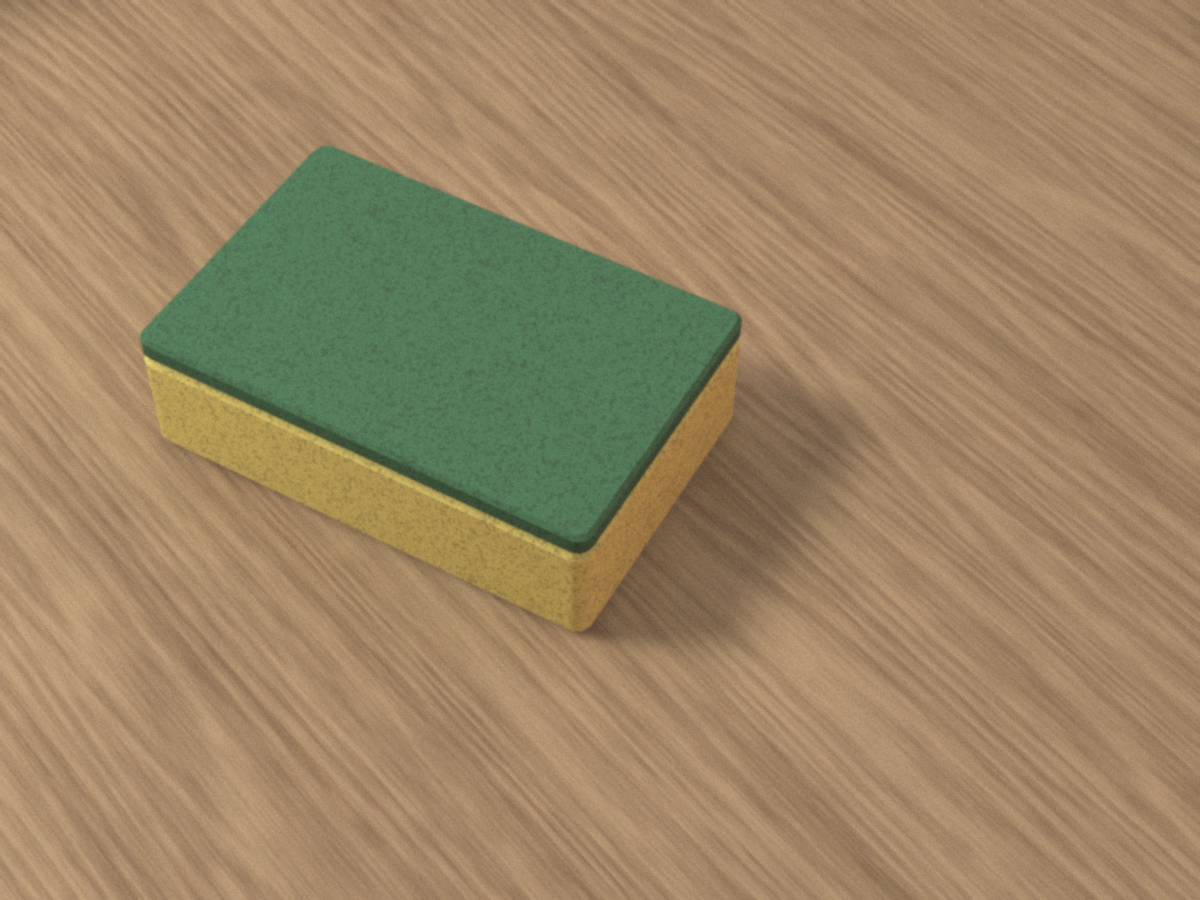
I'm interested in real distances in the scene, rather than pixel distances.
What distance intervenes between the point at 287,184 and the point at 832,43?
0.173m

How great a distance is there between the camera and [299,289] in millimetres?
464

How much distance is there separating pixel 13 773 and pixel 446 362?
0.125 m

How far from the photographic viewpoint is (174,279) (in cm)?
51.4

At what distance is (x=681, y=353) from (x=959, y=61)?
0.549ft

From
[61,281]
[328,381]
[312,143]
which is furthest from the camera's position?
[312,143]

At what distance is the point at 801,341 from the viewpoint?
1.654ft

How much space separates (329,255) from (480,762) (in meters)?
0.123

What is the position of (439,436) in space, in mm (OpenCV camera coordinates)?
(-34, -3, 438)

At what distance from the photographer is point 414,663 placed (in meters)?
0.443

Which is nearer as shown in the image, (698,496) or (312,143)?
(698,496)

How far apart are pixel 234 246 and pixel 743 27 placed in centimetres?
17.9

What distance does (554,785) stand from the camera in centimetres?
42.5

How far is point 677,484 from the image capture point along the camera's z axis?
0.466 meters

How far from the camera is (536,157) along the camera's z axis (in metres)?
0.544

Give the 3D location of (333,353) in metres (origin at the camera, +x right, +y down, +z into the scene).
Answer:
(-0.058, -0.021, 0.452)

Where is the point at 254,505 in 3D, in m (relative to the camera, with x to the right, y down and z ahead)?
(-0.079, 0.013, 0.470)

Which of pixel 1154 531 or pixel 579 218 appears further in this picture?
pixel 579 218

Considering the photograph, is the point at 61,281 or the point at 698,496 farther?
the point at 61,281

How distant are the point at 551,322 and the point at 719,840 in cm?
12.0

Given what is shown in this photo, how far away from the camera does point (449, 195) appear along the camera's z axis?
0.484 metres

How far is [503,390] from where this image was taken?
44.6 cm

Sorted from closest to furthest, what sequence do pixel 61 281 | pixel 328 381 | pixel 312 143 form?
1. pixel 328 381
2. pixel 61 281
3. pixel 312 143
